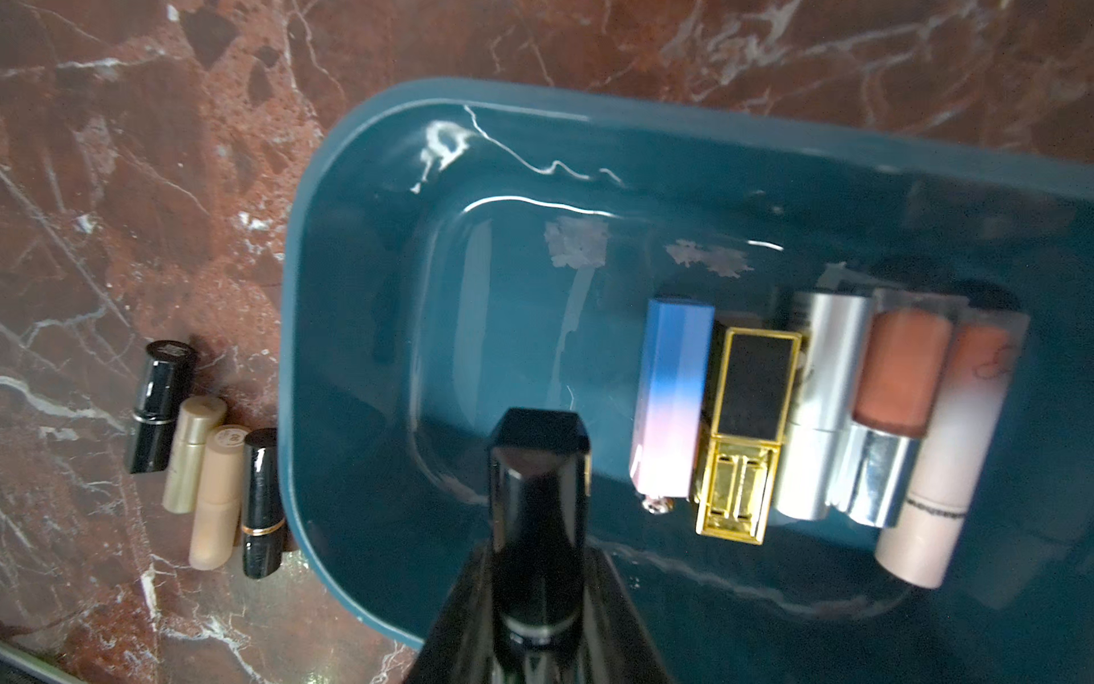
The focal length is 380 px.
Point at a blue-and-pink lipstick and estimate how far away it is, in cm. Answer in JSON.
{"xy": [668, 402], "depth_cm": 14.3}
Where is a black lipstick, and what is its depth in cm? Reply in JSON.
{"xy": [535, 491], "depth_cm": 6.9}
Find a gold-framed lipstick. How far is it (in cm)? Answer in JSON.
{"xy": [745, 426], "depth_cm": 13.5}
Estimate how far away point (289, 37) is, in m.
0.17
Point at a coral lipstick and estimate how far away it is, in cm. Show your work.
Position in the image: (899, 386)
Opposite edges: (851, 517), (922, 293)
Span in pixels = √((922 - 851)² + (517 - 293)²) = 235 px
Real span ≈ 7.4 cm
Depth = focal length · real span / span in pixels = 380 · 7.4 / 235 = 12.0 cm
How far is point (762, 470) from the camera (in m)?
0.14
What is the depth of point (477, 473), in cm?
18.5
